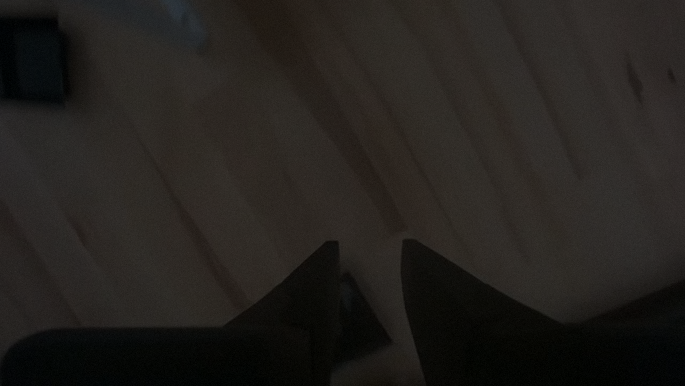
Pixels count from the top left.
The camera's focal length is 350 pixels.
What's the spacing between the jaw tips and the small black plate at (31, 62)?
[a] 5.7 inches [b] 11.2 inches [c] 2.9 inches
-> [b] 11.2 inches
